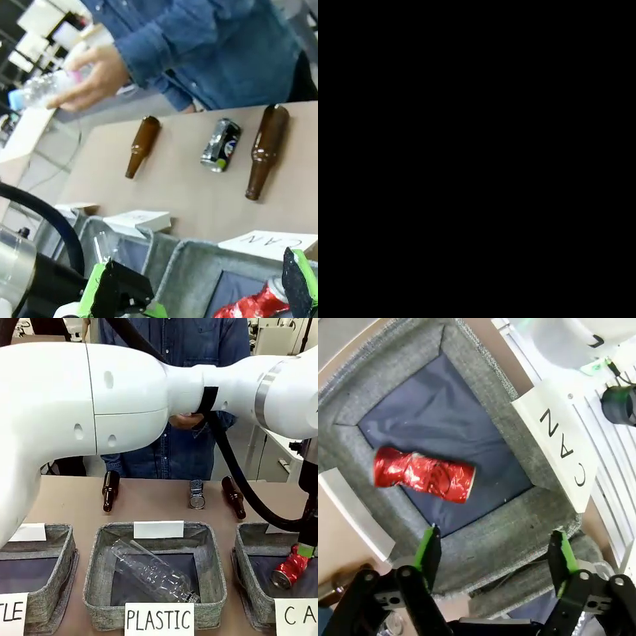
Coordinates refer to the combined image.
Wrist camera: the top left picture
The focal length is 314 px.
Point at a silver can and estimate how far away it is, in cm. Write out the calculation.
Pixel: (219, 144)
Edges: (210, 169), (233, 122)
Size in the image = √((233 - 210)² + (169 - 122)²) = 52 px
Physical size ≈ 11.3 cm
Distance from the camera = focal length · physical size / size in the image = 314 · 11.3 / 52 = 68.2 cm
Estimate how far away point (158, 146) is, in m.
0.883
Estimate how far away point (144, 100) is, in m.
3.034
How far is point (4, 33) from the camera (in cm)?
456.8
